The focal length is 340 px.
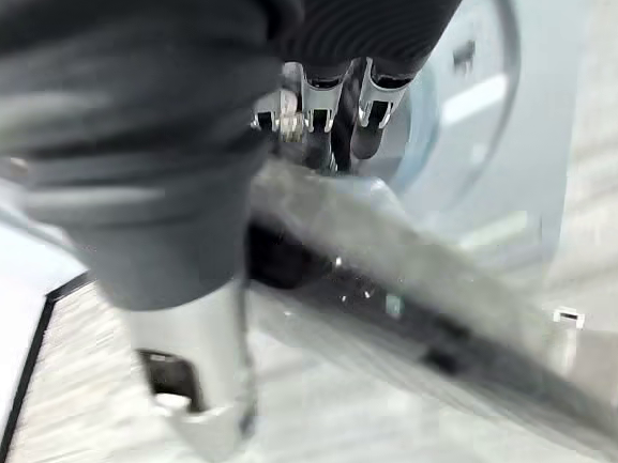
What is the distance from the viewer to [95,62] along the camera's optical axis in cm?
4.8

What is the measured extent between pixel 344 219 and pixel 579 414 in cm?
23.8

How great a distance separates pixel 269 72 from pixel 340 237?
0.071 meters

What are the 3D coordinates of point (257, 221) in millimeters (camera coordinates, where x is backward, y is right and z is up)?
(-120, -18, 3)

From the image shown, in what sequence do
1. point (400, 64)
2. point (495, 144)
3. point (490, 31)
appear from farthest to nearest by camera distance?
point (495, 144) > point (490, 31) > point (400, 64)

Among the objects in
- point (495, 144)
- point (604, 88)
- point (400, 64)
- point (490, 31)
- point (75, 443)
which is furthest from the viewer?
point (75, 443)

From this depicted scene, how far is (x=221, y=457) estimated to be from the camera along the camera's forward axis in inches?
4.56

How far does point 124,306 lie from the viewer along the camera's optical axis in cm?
8.5

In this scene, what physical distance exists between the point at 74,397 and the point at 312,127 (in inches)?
48.99

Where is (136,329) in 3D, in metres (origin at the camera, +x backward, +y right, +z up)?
(-0.087, -0.046, -0.026)

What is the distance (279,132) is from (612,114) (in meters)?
0.753

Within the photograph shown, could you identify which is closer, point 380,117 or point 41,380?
point 380,117

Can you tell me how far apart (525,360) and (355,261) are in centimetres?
15.2

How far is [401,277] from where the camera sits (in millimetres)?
137

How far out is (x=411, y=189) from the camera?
0.417 m

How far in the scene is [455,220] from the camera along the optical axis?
1.552 feet

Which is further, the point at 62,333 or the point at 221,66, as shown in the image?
the point at 62,333

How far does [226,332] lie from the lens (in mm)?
93

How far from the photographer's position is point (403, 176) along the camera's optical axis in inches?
15.85

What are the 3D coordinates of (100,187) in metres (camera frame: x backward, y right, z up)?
(-0.054, -0.035, 0.007)

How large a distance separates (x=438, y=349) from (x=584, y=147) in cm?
65.3

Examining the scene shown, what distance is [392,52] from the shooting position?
3.48 inches

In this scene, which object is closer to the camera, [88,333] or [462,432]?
[462,432]
